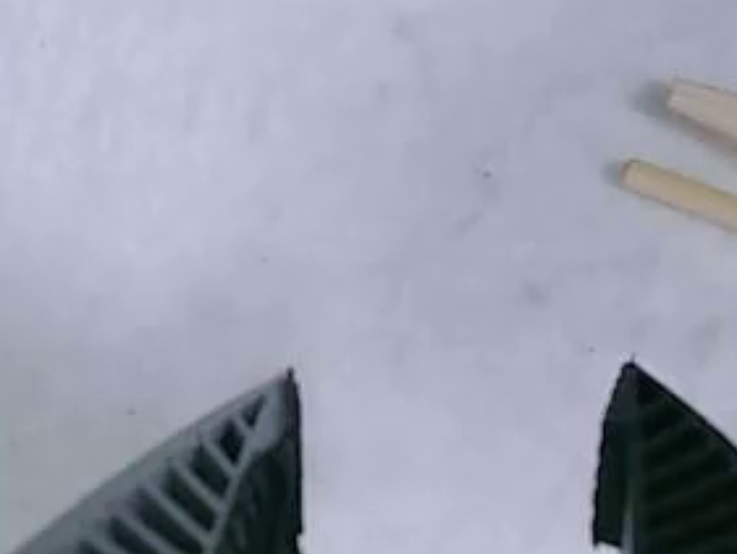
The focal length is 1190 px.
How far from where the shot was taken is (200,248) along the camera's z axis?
0.192m

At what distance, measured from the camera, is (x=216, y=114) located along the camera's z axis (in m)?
0.195

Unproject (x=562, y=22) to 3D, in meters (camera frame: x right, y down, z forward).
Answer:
(0.033, -0.043, 0.198)

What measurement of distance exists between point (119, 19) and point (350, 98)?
0.137 ft

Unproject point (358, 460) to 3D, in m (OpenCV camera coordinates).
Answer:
(-0.002, 0.028, 0.186)

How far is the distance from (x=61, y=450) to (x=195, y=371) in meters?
0.024

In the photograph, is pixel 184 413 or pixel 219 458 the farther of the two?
pixel 184 413

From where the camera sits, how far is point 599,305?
18.9cm

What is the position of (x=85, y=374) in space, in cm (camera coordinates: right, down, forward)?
(-4.4, 1.5, 18.8)

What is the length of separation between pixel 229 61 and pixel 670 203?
76mm

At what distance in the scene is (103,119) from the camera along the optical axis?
0.642 ft

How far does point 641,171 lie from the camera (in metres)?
0.191

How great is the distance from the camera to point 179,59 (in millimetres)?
197

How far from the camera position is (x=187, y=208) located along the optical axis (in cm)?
19.3

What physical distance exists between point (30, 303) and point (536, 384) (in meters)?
0.081

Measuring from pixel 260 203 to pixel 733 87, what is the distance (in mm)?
80

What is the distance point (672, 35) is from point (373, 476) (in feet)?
0.285

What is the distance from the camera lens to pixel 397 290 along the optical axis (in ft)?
0.624

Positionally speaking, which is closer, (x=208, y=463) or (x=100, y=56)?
(x=208, y=463)

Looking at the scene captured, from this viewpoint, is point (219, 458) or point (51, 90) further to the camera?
point (51, 90)

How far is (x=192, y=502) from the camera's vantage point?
0.371 ft
